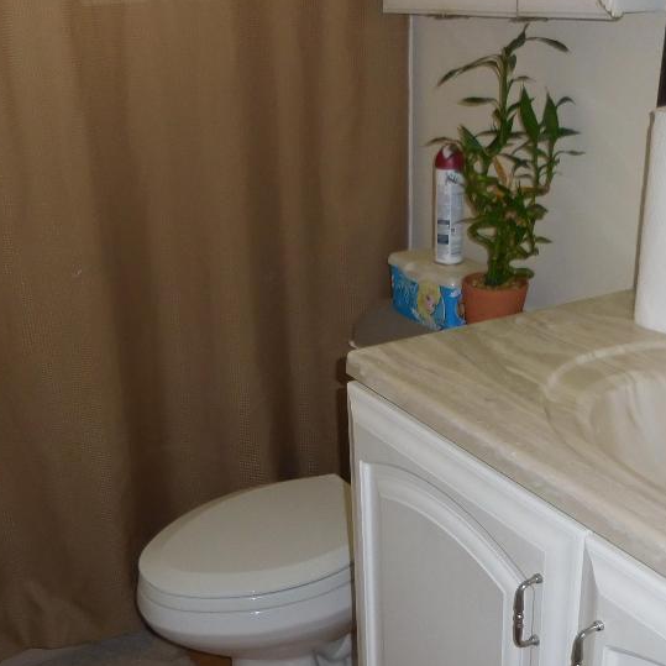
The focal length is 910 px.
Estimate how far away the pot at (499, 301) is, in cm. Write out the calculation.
Edges: (461, 298), (526, 298)
Actual size ≈ 11.4 cm
Size in pixels = 526 - 461 = 65 px
Depth = focal length × actual size / size in pixels = 910 × 11.4 / 65 = 159.6 cm
